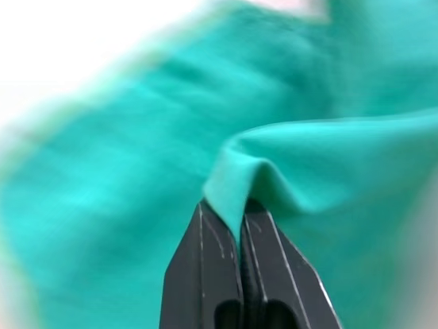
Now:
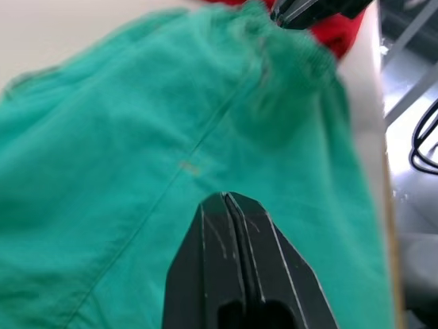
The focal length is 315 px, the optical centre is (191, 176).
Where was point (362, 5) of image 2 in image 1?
out of view
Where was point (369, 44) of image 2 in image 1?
out of view
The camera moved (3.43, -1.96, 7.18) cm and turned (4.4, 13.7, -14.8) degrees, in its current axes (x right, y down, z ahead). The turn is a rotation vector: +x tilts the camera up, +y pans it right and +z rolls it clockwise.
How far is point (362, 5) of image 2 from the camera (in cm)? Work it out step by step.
In image 1: out of view, so can't triangulate
Estimated depth ≈ 14.4 cm
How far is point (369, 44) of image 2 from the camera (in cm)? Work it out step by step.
In image 1: out of view, so can't triangulate
Estimated depth ≈ 32.4 cm
